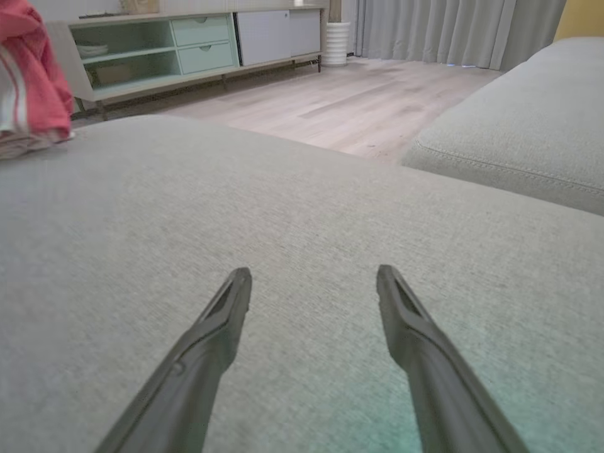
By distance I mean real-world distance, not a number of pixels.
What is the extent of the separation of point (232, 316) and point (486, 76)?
327.1 cm

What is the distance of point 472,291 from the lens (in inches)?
5.89

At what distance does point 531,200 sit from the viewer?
248 mm

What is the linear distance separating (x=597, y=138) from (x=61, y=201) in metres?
0.604

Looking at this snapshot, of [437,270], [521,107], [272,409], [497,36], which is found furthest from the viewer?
[497,36]

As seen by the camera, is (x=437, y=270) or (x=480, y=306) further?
(x=437, y=270)

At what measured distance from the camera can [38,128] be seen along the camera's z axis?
346 millimetres

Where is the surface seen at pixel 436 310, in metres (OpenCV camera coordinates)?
(0.062, 0.039, 0.140)

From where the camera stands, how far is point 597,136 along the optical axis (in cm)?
39.5

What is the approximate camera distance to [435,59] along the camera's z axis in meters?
3.247

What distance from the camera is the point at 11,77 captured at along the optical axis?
1.107ft

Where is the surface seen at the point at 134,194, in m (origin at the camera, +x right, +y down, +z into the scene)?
(-0.135, -0.026, 0.255)

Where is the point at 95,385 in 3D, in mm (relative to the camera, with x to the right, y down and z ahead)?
(-84, 65, 121)

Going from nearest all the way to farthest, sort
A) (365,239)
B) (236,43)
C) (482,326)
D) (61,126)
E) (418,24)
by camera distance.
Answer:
(482,326) < (365,239) < (61,126) < (236,43) < (418,24)

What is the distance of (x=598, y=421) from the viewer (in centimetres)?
9.7

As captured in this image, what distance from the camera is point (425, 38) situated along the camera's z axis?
3238mm

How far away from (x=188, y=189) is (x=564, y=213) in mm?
296

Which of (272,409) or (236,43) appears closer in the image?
(272,409)

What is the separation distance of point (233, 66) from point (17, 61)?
2139 mm

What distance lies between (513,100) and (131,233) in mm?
627

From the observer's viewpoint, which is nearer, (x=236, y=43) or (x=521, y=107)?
(x=521, y=107)

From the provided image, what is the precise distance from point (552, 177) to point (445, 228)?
0.919 feet

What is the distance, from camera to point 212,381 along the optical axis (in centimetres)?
7.1
